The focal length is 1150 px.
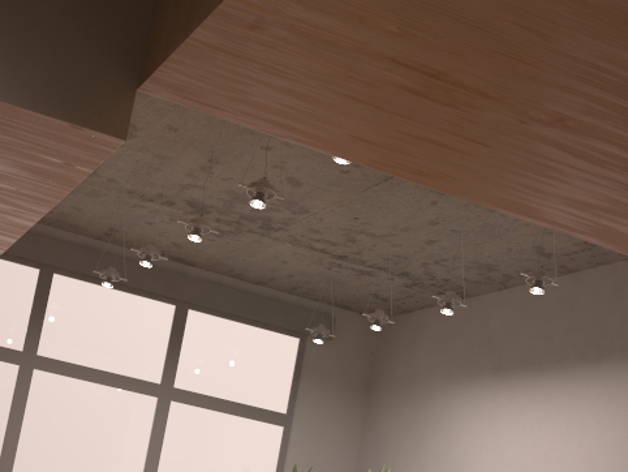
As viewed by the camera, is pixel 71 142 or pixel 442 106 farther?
pixel 71 142

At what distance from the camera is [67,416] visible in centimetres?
787

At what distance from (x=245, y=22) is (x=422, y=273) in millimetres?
4547

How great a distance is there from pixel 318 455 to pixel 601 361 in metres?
2.82

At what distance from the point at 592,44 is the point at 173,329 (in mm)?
5700

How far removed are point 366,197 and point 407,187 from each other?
13.2 inches

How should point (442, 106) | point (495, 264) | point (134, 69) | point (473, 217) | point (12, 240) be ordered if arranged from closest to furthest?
1. point (442, 106)
2. point (134, 69)
3. point (12, 240)
4. point (473, 217)
5. point (495, 264)

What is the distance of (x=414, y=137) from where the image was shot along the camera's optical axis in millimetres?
3779

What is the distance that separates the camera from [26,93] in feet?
11.9

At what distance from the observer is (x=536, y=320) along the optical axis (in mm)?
7218

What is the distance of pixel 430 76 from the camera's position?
3.33 m

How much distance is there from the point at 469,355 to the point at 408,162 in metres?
3.99

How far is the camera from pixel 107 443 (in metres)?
7.96

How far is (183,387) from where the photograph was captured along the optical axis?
8.28 metres

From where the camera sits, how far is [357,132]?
12.5 ft

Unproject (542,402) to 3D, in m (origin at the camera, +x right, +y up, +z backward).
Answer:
(1.37, -0.99, -6.90)

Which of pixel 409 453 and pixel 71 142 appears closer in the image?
pixel 71 142

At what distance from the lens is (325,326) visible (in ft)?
26.1

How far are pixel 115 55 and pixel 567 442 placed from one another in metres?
3.91

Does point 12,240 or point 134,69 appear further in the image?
point 12,240

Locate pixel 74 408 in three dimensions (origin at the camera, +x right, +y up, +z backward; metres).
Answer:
(-1.67, -1.20, -7.90)

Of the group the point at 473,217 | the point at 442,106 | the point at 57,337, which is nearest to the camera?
the point at 442,106

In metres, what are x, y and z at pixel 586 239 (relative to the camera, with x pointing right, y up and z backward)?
(1.03, -0.02, -4.45)
